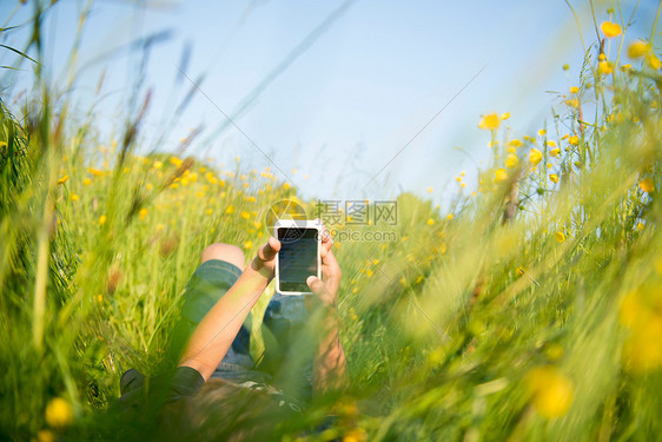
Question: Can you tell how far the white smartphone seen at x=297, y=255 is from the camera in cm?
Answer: Maybe 78.5cm.

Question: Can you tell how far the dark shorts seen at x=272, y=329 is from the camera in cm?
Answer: Maybe 91.4cm.

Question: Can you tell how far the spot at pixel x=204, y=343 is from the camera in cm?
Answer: Maybe 71.7cm.

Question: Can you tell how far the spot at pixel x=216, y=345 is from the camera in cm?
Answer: Maybe 72.5cm.

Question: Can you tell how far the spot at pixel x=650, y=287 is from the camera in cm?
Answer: Maybe 32.4cm.

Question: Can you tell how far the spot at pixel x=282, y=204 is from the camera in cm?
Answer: Maybe 128.0cm.

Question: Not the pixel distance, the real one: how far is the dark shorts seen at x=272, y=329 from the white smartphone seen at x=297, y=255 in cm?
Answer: I get 23.0cm.

